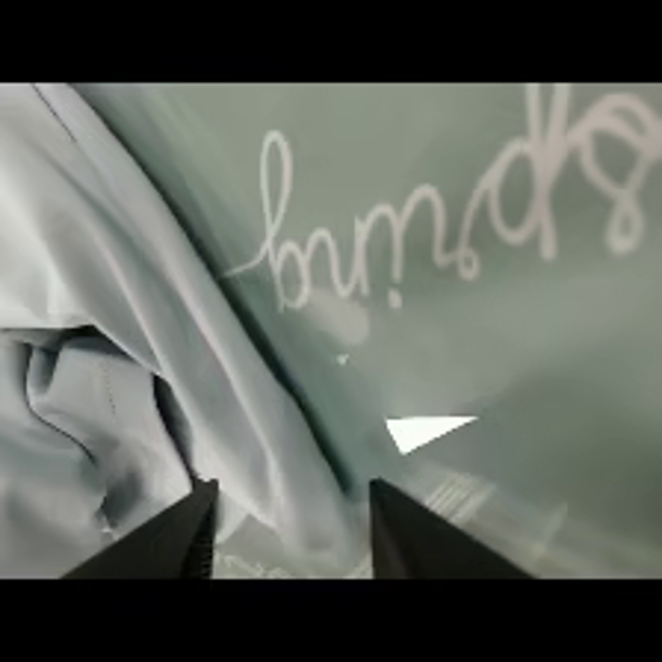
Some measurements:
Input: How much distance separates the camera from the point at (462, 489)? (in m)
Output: It's about 0.163 meters away.
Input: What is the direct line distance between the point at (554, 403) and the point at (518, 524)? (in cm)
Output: That's roughly 4.0 centimeters.
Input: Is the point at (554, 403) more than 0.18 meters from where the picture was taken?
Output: nope
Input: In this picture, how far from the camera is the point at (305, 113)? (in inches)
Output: Depth: 5.3 inches.
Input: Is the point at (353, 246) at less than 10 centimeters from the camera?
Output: nope
